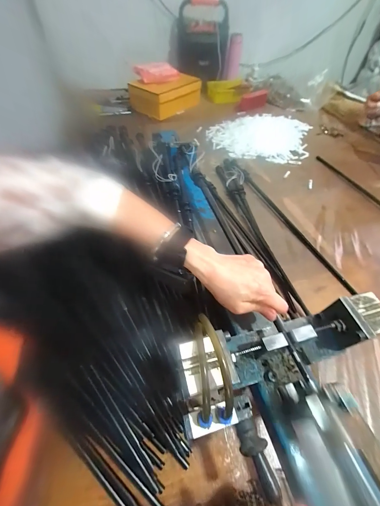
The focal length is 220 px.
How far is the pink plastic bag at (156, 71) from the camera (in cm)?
97.3
